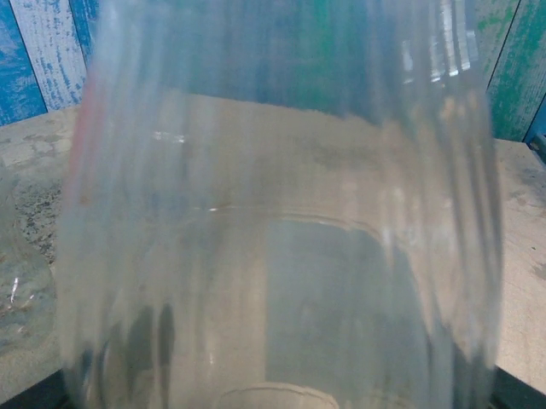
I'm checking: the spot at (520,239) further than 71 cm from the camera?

No

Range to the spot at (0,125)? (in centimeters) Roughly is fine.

Approximately 47 cm

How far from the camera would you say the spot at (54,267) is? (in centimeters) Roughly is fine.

Approximately 24 cm

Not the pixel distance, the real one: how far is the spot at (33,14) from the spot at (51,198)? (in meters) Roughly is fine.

Approximately 0.36 m

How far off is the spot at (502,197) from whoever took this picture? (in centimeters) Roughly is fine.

Approximately 35 cm

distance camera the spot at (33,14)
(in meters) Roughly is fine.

Approximately 0.49 m

